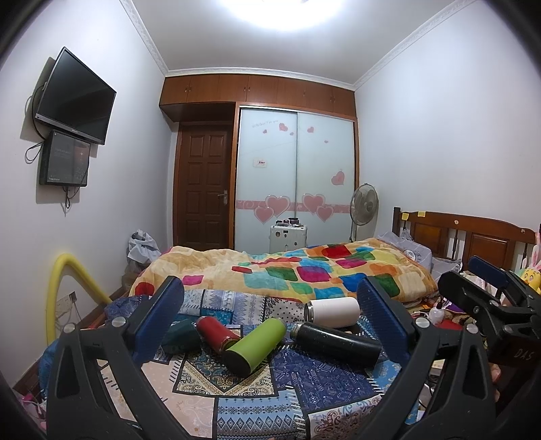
is the surface at x=184, y=378 nearer to camera compared to the surface at x=313, y=224
Reply YES or NO.
YES
The surface at x=210, y=120 farther than the surface at x=142, y=67 by?
by 4 ft
Which one is more distant from the lens: the surface at x=107, y=271 or the surface at x=302, y=182?
The surface at x=302, y=182 sits farther back.
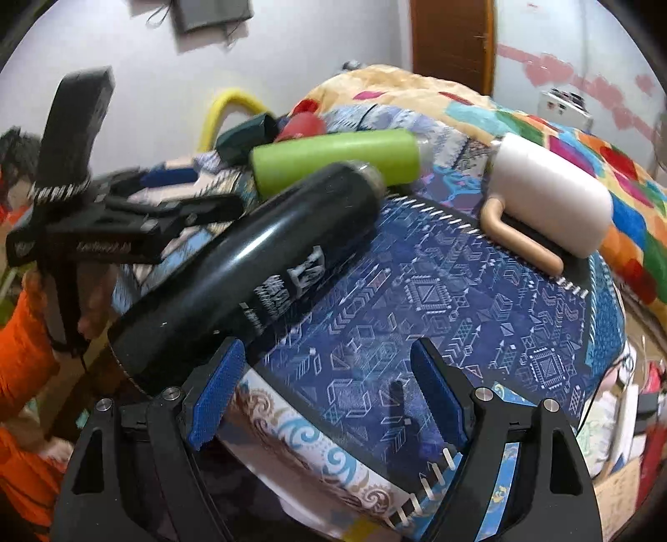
is the surface at x=228, y=246 nearer to camera compared to the surface at x=372, y=201
Reply YES or NO.
YES
The surface at x=188, y=110 farther than the surface at x=338, y=440 by?
by 3 ft
Which one is more distant from the lens: the surface at x=513, y=101 or the surface at x=152, y=131?
The surface at x=513, y=101 sits farther back.
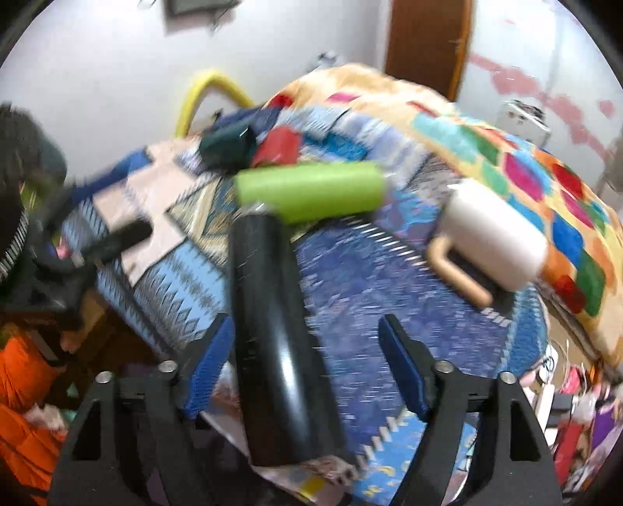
is the surface at x=384, y=375 nearer to camera compared to the surface at x=123, y=127
Reply YES or NO.
YES
Which one is more distant from the lens: the surface at x=316, y=221 or the surface at x=479, y=244?
The surface at x=316, y=221 sits farther back.
